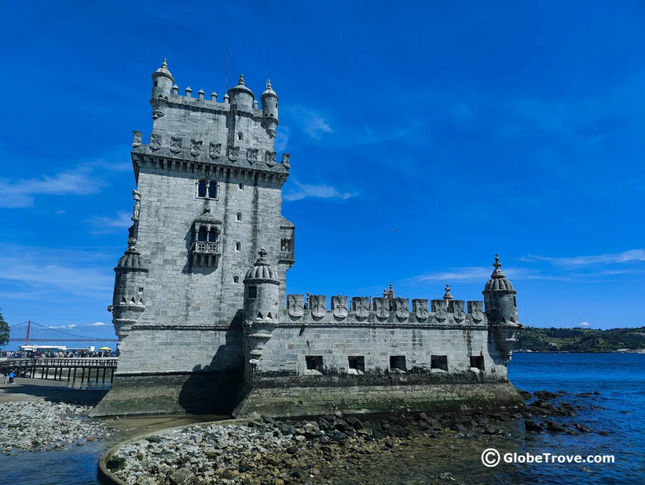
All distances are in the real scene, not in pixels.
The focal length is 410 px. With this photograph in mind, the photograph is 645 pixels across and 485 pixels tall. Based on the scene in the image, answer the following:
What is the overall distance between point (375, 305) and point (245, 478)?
43.2 ft

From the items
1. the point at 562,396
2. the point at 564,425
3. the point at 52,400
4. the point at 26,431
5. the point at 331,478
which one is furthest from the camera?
the point at 562,396

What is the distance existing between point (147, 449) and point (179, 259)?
11.9m

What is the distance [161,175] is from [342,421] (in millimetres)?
17794

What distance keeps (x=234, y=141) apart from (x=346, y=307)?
13324 mm

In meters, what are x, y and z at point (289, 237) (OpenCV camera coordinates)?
(-2.40, -0.39, 29.62)

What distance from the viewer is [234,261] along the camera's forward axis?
2573 centimetres

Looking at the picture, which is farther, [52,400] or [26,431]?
[52,400]

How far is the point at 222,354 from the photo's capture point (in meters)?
24.6

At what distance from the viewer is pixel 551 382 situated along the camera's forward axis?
55.5m

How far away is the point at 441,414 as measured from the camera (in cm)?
2295

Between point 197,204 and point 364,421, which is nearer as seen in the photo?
point 364,421

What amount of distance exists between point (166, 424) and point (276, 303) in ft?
25.8

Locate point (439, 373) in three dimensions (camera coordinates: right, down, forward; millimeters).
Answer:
(7088, 7924, 24672)

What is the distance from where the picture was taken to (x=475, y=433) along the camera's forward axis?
20.0 meters

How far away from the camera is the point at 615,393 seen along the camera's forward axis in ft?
139

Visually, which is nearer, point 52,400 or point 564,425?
point 564,425

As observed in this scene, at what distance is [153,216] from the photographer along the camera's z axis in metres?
24.8

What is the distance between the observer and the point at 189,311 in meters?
24.4

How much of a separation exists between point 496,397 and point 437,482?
13251mm

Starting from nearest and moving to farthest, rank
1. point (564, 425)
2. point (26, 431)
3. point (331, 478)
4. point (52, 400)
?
1. point (331, 478)
2. point (26, 431)
3. point (564, 425)
4. point (52, 400)

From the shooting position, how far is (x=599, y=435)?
21438 mm

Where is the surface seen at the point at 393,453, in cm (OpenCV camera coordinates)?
(292, 861, 1670)
